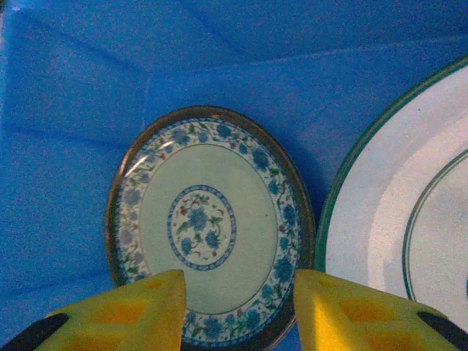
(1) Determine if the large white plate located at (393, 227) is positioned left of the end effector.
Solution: no
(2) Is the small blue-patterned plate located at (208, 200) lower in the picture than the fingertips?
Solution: no
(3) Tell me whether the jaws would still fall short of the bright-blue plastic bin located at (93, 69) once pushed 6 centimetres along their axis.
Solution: yes
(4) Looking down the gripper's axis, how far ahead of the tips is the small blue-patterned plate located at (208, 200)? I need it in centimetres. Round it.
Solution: approx. 9 centimetres
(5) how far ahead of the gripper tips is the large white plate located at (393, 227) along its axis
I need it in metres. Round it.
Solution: approx. 0.03 metres
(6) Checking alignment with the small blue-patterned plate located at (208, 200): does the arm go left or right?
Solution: left
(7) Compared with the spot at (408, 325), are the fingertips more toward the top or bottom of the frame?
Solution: top
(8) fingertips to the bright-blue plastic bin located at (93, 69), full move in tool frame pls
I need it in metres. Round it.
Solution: 0.09 metres left, then 0.05 metres up, then 0.13 metres forward
